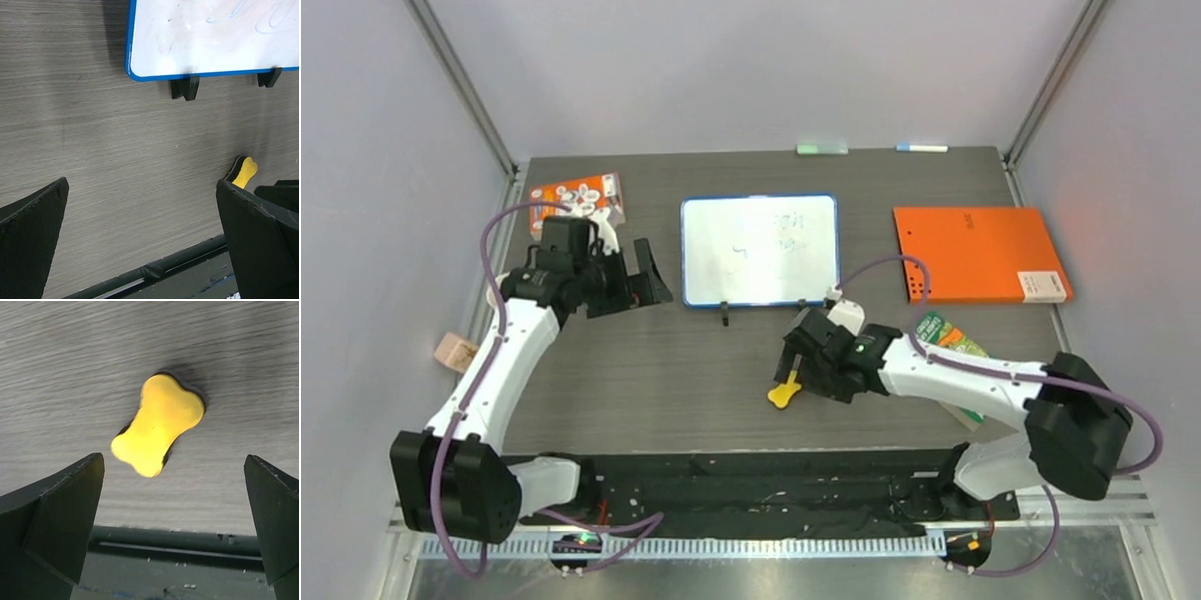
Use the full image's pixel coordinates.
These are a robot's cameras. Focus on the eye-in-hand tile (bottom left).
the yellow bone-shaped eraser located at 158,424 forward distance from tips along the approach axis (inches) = 1.2
